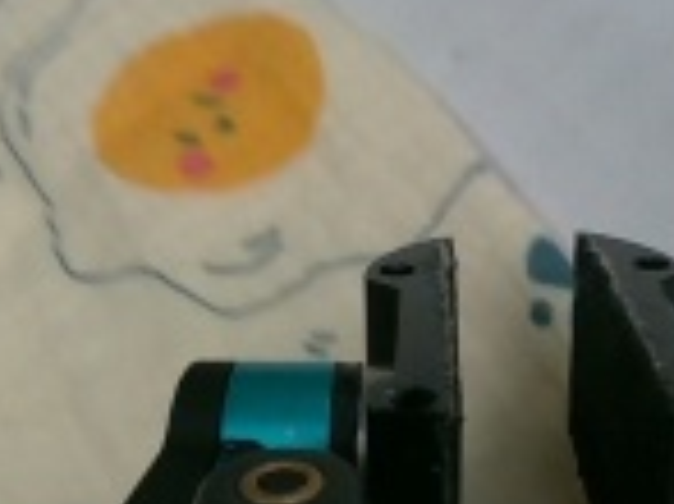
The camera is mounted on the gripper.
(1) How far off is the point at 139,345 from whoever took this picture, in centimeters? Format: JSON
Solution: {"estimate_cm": 14.5}
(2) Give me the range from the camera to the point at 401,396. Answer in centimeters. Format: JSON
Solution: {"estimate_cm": 7.4}
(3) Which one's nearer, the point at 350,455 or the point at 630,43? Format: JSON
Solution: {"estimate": "point at 350,455"}
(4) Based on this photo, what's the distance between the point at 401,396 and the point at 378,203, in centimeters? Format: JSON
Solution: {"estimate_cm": 7.2}
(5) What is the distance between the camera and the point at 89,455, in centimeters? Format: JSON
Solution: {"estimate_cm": 13.7}
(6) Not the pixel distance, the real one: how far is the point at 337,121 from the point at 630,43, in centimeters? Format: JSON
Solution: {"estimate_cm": 4.6}
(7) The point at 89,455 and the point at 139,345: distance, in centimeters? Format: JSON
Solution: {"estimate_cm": 1.7}
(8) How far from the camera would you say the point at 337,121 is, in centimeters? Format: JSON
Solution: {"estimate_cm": 15.5}
